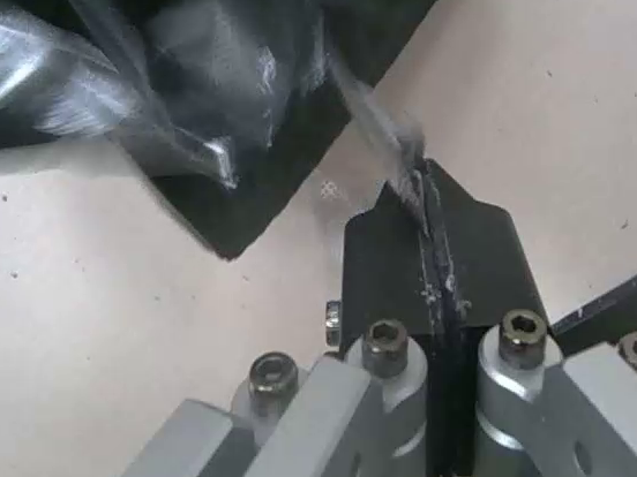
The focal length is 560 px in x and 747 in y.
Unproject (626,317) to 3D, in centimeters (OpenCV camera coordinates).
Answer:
(29.8, 5.8, 51.8)

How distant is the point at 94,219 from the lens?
0.462m

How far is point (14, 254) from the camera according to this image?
1.594 ft

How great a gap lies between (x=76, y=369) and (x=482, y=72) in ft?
1.480

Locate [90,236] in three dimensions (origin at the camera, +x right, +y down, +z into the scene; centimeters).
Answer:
(-18.5, -0.2, 47.3)

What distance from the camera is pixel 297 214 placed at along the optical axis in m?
0.454

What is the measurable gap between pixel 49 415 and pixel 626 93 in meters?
0.612

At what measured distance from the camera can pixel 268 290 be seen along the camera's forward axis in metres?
0.516

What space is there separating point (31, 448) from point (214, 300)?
31.1 cm

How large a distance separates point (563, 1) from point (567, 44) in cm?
2.6

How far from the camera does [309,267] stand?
49.6cm

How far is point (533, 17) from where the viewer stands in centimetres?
35.1

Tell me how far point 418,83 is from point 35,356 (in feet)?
1.399

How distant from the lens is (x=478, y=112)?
0.398 meters

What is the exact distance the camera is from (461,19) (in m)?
0.354

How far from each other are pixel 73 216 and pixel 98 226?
19 millimetres

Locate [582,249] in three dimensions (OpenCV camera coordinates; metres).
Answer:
(0.238, 0.008, 0.483)

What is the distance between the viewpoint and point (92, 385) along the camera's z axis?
1.977 ft
